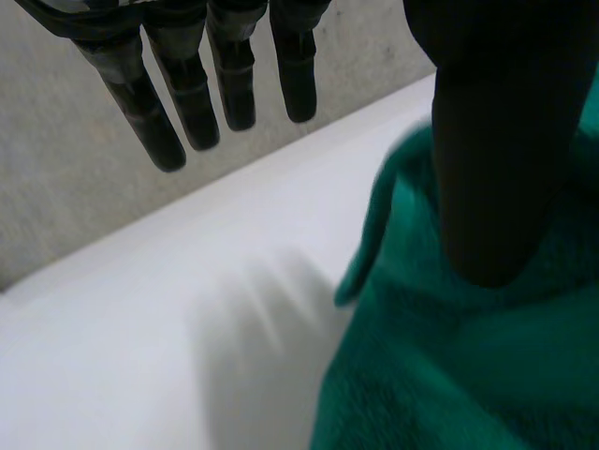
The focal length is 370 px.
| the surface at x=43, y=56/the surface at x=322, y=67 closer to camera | the surface at x=43, y=56 |
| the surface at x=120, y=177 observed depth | 0.596 m |
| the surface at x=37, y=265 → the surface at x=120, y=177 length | 0.194 m |
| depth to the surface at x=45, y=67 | 0.519 m |
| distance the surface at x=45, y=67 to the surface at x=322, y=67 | 0.431 m |
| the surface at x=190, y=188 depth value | 0.639 m |
